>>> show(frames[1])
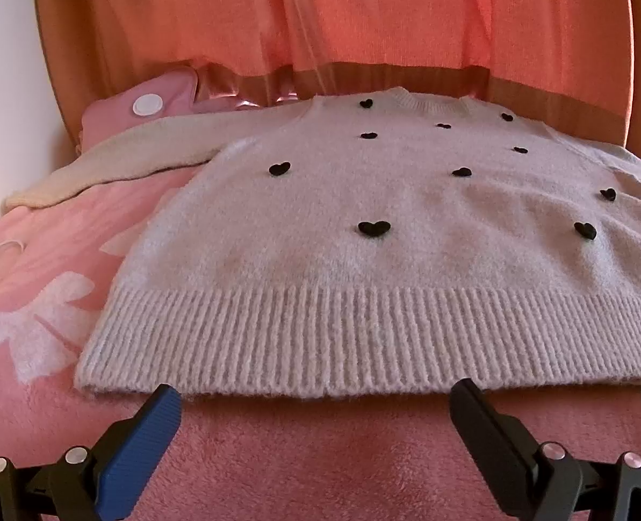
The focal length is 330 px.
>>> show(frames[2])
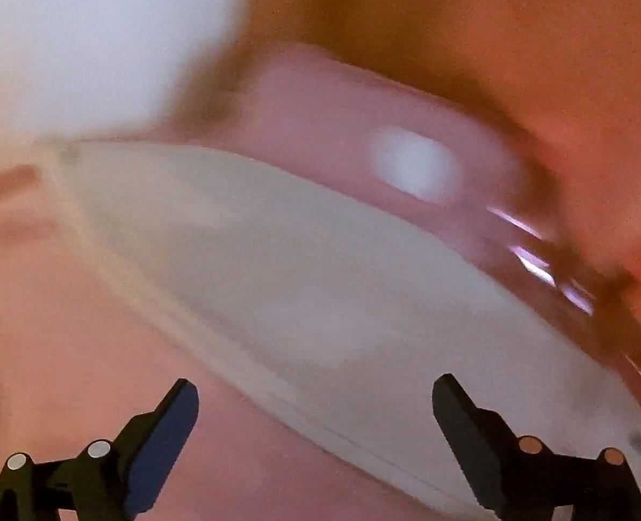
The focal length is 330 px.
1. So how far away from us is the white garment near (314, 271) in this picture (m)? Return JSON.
{"answer_m": 0.238}
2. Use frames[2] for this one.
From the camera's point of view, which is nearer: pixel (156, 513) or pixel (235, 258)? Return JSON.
{"answer": "pixel (156, 513)"}
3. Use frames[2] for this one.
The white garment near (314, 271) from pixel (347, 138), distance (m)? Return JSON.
{"answer_m": 0.107}
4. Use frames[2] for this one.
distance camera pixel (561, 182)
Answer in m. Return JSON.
{"answer_m": 0.228}
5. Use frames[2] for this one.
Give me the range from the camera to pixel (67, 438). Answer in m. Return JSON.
{"answer_m": 0.109}
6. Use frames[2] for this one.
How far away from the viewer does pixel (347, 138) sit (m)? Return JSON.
{"answer_m": 0.246}
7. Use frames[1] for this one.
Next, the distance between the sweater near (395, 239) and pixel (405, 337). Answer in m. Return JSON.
{"answer_m": 0.074}
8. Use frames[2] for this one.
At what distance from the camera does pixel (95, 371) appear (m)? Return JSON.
{"answer_m": 0.138}
